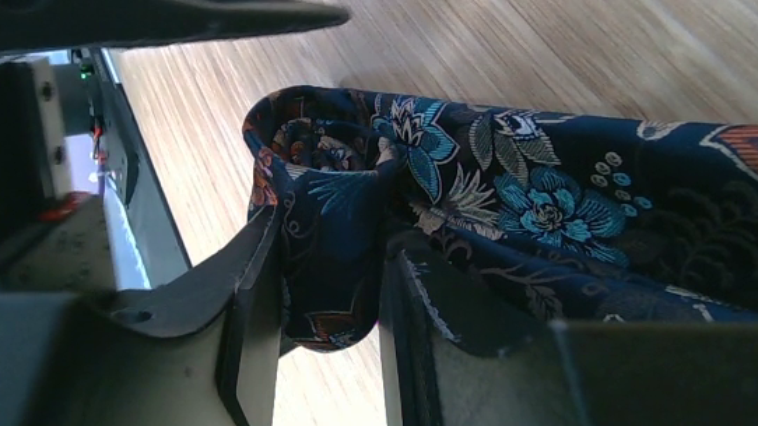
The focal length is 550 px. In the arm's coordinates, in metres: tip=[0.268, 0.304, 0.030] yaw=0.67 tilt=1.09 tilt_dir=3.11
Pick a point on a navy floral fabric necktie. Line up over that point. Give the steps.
Navy floral fabric necktie: at (583, 217)
Where the gripper would land: (390, 204)
Gap right in the image ≈ 0.066 m
Gap up in the image ≈ 0.020 m, after correcting for the viewing angle (in raw pixels, the point is below the landing spot)
Image right, in the arm's axes = (cos(yaw), sin(yaw)) = (cos(0.67), sin(0.67)) = (0.784, 0.621)
Image up, in the arm's axes = (-sin(yaw), cos(yaw)) = (-0.621, 0.784)
Move = gap right × image right + gap up × image up = 0.066 × (0.784, 0.621) + 0.020 × (-0.621, 0.784) = (0.039, 0.057) m
Target = tip + move = (0.268, 0.304) + (0.039, 0.057) = (0.307, 0.361) m
Length of the move = √(0.039² + 0.057²) = 0.069 m
Lined up before moving (within 0.02 m)? 0.069 ≥ 0.02, so no
